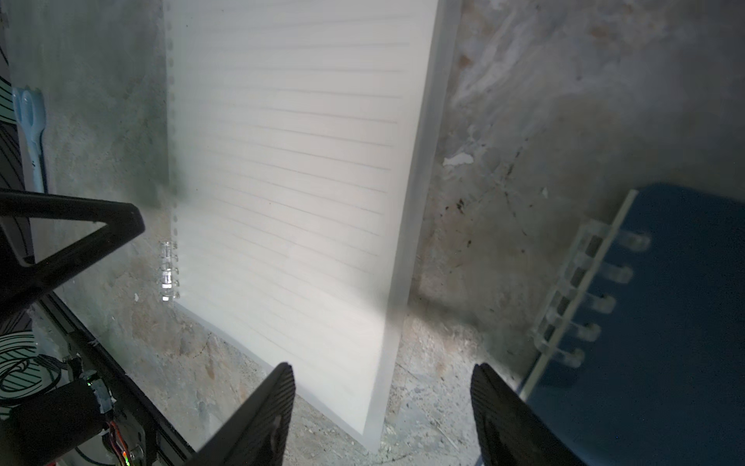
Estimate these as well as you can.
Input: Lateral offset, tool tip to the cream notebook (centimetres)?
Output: left by 4.0 centimeters
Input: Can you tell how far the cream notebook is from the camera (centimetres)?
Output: 13.0 centimeters
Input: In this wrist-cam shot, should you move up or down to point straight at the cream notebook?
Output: up
